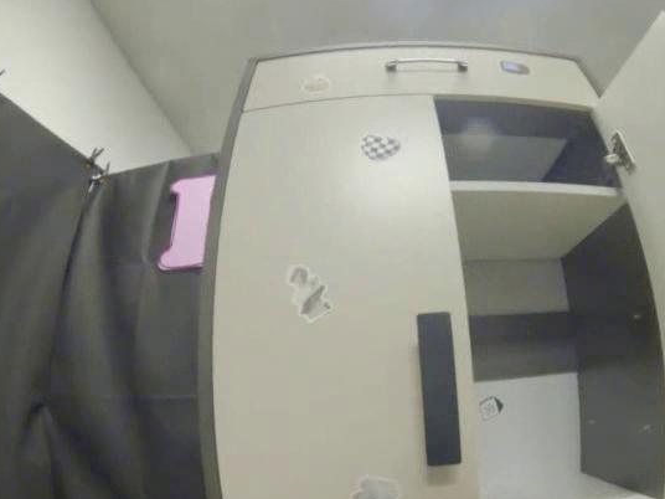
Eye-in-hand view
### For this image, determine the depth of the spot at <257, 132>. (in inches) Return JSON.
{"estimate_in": 20.1}

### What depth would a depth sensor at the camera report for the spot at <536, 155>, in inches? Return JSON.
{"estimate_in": 23.9}

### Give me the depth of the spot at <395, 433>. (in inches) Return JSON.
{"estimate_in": 12.8}

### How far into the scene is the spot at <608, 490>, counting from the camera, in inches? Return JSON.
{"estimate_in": 14.4}

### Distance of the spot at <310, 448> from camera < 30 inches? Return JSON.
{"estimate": true}

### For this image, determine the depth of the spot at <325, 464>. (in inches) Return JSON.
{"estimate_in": 12.7}

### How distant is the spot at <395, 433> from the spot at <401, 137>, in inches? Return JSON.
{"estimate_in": 15.1}

